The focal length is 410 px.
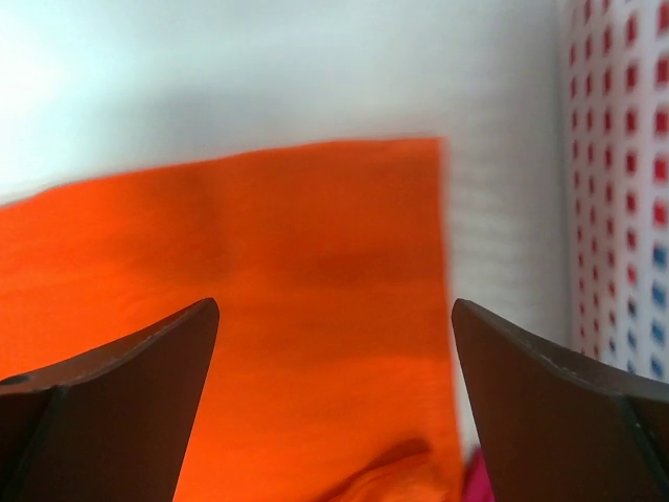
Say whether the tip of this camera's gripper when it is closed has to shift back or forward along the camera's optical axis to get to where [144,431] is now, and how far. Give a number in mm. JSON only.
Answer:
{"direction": "back", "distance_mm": 55}

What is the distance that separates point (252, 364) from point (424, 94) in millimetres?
140

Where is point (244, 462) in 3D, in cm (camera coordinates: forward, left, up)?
(20.4, 4.5, -10.7)

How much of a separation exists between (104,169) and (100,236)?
0.093 feet

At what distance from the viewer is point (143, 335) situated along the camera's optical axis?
4.09 inches

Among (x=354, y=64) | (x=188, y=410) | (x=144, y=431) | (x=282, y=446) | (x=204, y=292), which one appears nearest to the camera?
(x=144, y=431)

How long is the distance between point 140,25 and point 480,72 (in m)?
0.131

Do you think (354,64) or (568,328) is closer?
(354,64)

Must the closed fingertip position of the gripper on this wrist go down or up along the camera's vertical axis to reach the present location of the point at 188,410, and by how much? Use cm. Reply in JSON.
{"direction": "down", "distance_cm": 3.1}

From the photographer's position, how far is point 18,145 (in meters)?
0.162

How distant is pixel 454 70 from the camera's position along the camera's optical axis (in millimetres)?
158

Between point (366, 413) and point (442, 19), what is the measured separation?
0.570 feet

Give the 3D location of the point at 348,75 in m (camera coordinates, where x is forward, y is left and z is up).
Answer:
(0.157, -0.006, 0.068)

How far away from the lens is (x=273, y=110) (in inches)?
6.31

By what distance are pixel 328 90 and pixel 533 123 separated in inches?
3.31

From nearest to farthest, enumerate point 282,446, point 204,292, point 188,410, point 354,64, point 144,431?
point 144,431 → point 188,410 → point 354,64 → point 204,292 → point 282,446

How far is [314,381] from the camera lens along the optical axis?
0.629ft

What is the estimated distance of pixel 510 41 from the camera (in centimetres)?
15.5

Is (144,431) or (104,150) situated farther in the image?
(104,150)

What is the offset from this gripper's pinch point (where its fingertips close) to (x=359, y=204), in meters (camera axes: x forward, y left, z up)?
(0.018, -0.012, 0.037)

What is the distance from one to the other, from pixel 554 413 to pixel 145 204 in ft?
0.522

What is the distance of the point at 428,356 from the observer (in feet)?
0.621

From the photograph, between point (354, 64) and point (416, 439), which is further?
point (416, 439)

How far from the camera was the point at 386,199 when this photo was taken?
0.167 meters

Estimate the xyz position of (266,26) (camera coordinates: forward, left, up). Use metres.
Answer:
(0.153, 0.026, 0.085)

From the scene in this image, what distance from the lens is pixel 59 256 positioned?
17.3 cm

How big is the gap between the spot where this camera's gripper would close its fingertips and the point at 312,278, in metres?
0.029
